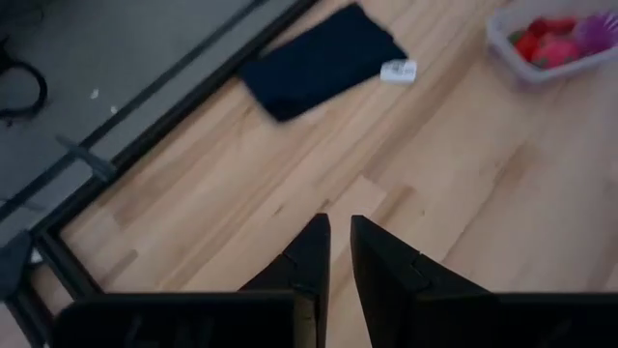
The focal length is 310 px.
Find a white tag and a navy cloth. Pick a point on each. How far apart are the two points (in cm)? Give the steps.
White tag: pixel (398, 72), depth ≈ 46.1 cm
Navy cloth: pixel (338, 54), depth ≈ 47.1 cm
Gap across the image ≈ 9.3 cm
Depth gap = 47.1 - 46.1 = 1.0 cm
Straight-line distance = √(gap across the image² + depth gap²) = √(9.3² + 1.0²) = 9.4 cm
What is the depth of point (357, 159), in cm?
41.3
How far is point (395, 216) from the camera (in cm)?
37.8
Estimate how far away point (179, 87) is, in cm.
160.4
